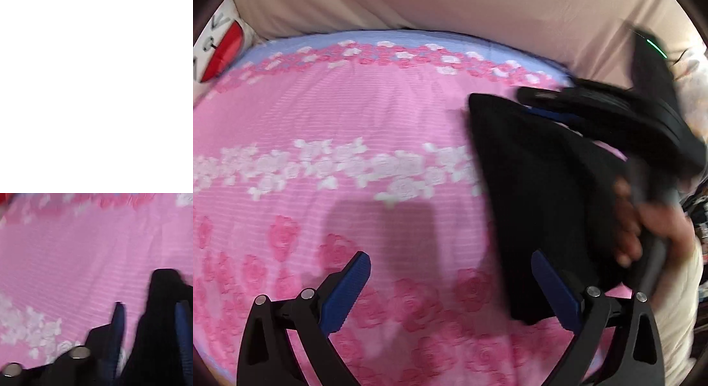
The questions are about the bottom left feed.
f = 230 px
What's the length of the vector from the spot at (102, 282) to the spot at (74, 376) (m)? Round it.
0.17 m.
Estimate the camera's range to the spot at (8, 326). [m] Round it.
0.32 m.
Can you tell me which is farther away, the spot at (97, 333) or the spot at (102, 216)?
The spot at (102, 216).
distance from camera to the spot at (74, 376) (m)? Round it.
0.07 m.
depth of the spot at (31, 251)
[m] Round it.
0.40 m.
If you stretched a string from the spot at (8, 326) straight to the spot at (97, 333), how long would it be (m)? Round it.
0.26 m.
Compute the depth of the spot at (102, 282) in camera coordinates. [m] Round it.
0.24 m.
